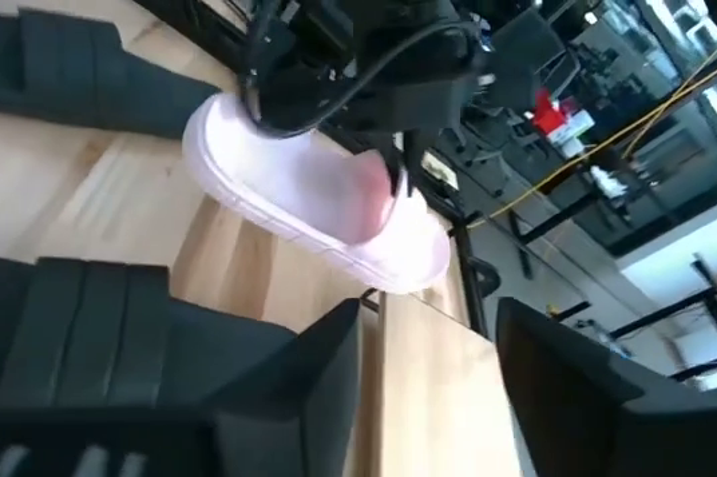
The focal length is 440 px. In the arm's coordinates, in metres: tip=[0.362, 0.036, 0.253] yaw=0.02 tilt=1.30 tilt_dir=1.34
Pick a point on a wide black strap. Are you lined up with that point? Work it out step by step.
Wide black strap: pixel (27, 388)
Going straight down, the gripper lands: below the picture
Offset right in the picture ≈ -0.070 m
Offset up in the picture ≈ 0.045 m
Picture right, in the arm's axes = (cos(yaw), sin(yaw)) = (cos(0.02), sin(0.02)) = (1.000, 0.020)
Picture up, in the arm's axes = (-sin(yaw), cos(yaw)) = (-0.020, 1.000)
Move = offset right × picture right + offset up × picture up = -0.070 × (1.000, 0.020) + 0.045 × (-0.020, 1.000) = (-0.071, 0.044) m
Target = tip + move = (0.362, 0.036) + (-0.071, 0.044) = (0.291, 0.080) m
Distance to move = √((-0.071)² + 0.044²) = 0.084 m
Lined up (within 0.02 m)? 0.084 ≥ 0.02, so no
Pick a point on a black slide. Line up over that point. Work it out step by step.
Black slide: pixel (47, 68)
Going straight down, the gripper lands: below the picture
Offset right in the picture ≈ -0.187 m
Offset up in the picture ≈ 0.268 m
Picture right, in the arm's axes = (cos(yaw), sin(yaw)) = (cos(0.02), sin(0.02)) = (1.000, 0.020)
Picture up, in the arm's axes = (-sin(yaw), cos(yaw)) = (-0.020, 1.000)
Move = offset right × picture right + offset up × picture up = -0.187 × (1.000, 0.020) + 0.268 × (-0.020, 1.000) = (-0.192, 0.264) m
Target = tip + move = (0.362, 0.036) + (-0.192, 0.264) = (0.170, 0.300) m
Distance to move = √((-0.192)² + 0.264²) = 0.326 m
Already lined up (within 0.02 m)? 0.326 ≥ 0.02, so no
